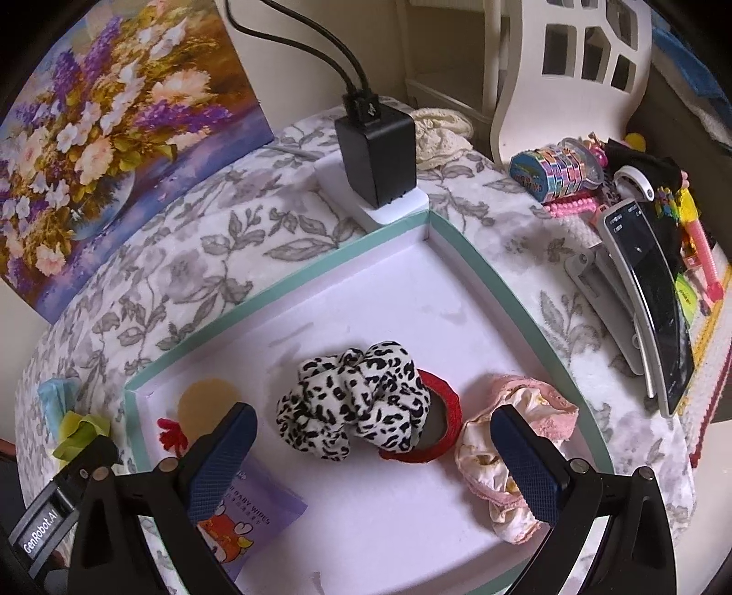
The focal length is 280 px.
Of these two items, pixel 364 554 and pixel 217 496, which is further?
pixel 364 554

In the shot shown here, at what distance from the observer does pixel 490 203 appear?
21.9 cm

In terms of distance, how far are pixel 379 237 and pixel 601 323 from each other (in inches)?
7.18

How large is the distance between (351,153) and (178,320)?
0.21 meters

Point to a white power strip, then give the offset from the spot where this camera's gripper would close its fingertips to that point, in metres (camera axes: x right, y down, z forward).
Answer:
(404, 210), offset (0.023, -0.118, 0.063)

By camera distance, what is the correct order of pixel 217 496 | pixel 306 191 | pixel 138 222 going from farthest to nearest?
pixel 138 222, pixel 306 191, pixel 217 496

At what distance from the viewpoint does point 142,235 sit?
0.960ft

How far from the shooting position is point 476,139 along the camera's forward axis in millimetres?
277

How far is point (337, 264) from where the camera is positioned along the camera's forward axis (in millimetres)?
188

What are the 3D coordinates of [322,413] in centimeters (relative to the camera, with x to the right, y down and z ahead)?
(-2.2, 4.2, 12.2)

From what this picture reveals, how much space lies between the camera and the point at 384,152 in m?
0.15

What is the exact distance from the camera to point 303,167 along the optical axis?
269 mm

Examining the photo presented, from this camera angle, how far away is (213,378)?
16.9cm

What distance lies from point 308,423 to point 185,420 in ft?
0.31

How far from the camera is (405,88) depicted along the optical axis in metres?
0.37

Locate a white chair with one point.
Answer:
(577, 68)

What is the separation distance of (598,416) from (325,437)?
179 mm

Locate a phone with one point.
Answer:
(654,283)

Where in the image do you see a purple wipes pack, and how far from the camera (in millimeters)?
[250, 517], 129 millimeters

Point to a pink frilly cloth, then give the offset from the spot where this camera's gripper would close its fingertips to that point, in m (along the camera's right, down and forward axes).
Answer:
[476, 456], offset (0.053, 0.032, -0.003)

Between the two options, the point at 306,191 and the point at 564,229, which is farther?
the point at 306,191

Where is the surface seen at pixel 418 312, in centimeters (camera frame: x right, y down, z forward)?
(3.2, -0.7, 18.5)

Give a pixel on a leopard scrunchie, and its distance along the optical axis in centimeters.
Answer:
(357,398), 11.6 centimeters
